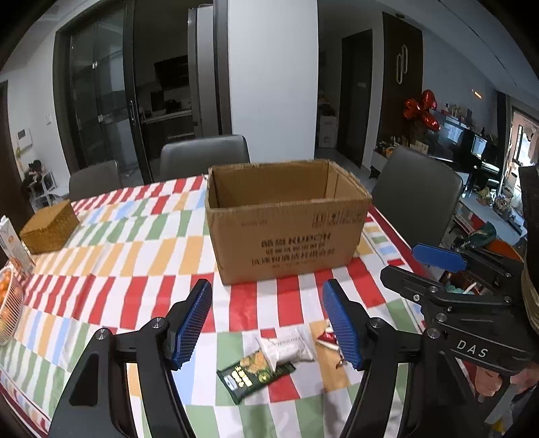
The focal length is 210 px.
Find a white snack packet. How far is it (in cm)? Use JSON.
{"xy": [287, 348], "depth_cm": 22.0}
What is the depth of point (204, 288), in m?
0.106
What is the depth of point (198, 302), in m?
0.095
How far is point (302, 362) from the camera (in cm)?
22.9
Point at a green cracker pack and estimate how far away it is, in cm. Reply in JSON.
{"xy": [249, 374], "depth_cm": 20.8}
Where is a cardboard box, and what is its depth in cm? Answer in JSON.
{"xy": [279, 219], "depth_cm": 25.9}
